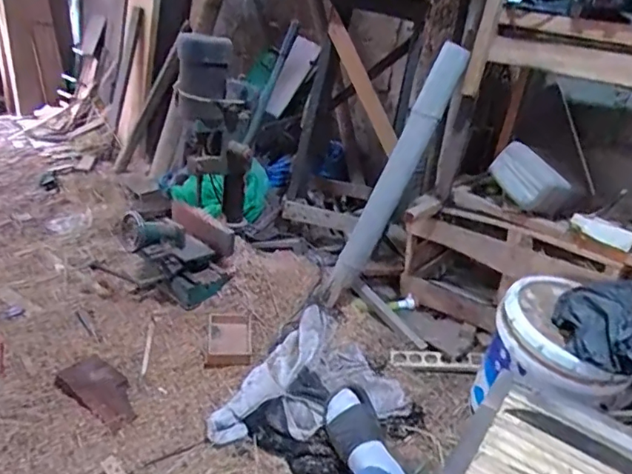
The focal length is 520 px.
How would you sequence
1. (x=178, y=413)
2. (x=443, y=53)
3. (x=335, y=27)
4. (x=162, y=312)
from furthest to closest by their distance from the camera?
(x=335, y=27) > (x=162, y=312) > (x=443, y=53) > (x=178, y=413)

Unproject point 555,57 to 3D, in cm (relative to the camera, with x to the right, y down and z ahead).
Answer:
(58.1, -43.6, 127.1)

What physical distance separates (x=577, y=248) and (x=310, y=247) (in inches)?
35.56

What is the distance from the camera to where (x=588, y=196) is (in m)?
1.485

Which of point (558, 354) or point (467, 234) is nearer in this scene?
point (558, 354)

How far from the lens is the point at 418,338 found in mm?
1565

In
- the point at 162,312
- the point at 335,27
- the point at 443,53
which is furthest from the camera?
the point at 335,27

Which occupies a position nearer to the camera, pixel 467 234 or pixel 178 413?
pixel 178 413

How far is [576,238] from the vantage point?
1332 millimetres

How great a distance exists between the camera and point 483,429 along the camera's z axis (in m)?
0.845

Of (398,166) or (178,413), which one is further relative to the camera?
(398,166)

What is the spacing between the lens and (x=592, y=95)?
171.5 cm

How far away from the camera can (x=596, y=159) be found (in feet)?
5.830

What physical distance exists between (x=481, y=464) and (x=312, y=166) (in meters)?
1.537

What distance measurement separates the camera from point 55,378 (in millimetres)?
1265

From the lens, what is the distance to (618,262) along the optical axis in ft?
4.177

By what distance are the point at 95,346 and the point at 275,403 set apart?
1.713ft

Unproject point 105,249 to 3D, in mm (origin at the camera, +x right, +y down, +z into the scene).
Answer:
(-700, 43, 1740)

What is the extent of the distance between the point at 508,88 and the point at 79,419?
63.33 inches

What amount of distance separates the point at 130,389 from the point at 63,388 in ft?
0.493

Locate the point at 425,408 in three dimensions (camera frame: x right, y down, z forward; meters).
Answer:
(0.277, 0.434, 1.323)

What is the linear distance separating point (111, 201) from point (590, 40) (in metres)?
1.768

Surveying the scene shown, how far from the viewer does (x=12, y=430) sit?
1.111m
